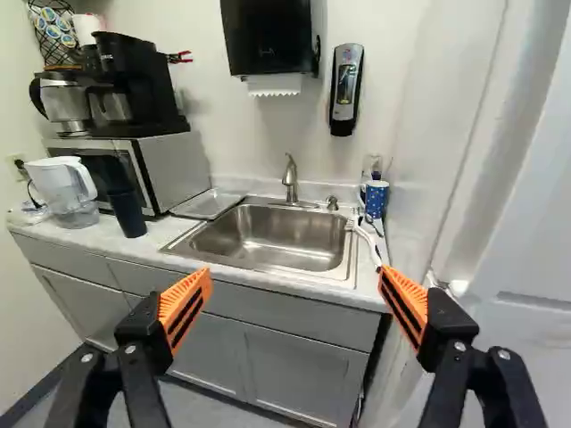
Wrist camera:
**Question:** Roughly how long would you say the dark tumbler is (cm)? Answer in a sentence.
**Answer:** My estimate is 15.6 cm.

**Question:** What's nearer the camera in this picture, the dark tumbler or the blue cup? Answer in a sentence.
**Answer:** Pretty sure it's the dark tumbler.

